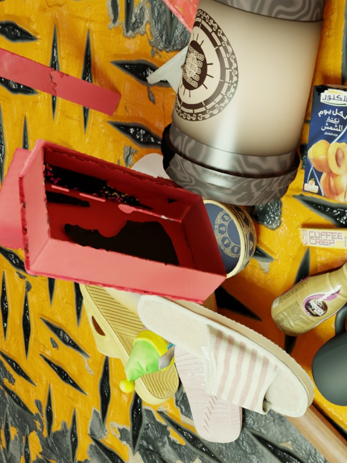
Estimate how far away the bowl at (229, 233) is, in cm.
83.3
